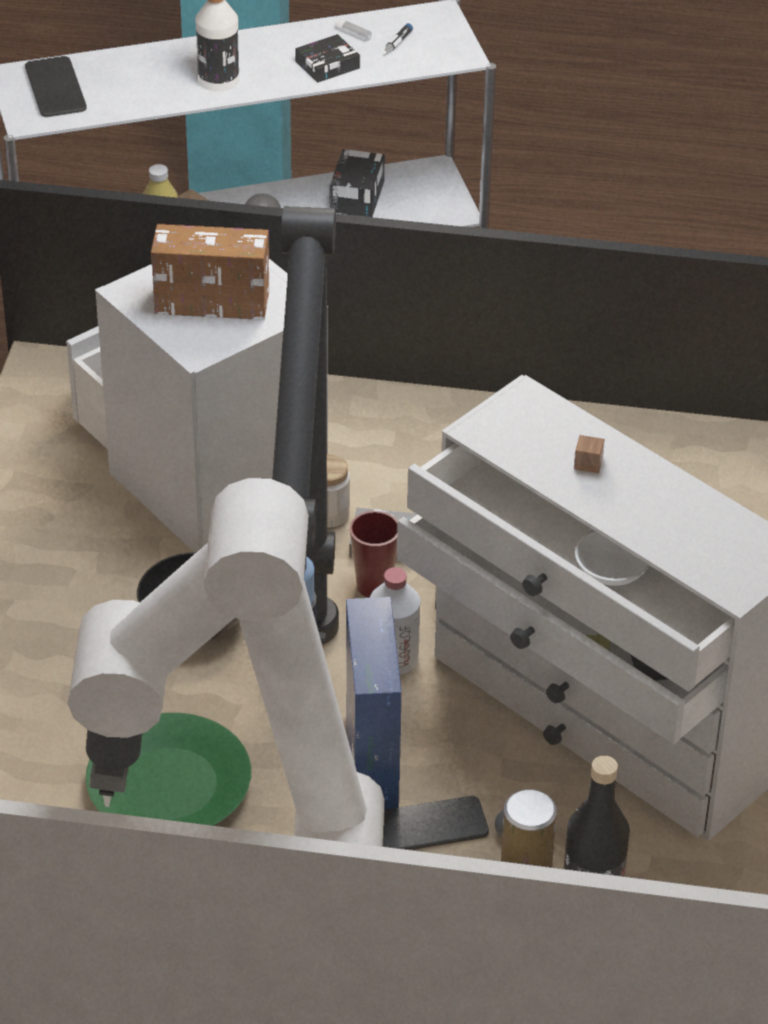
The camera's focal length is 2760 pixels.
Edge to edge, how wide is the box @ (210, 272) in m? 0.16
In this picture, how far from the camera is the box @ (210, 272) in m? 3.74
Please estimate how far the box @ (210, 272) lies from the plate @ (183, 773). I need it in m. 0.68
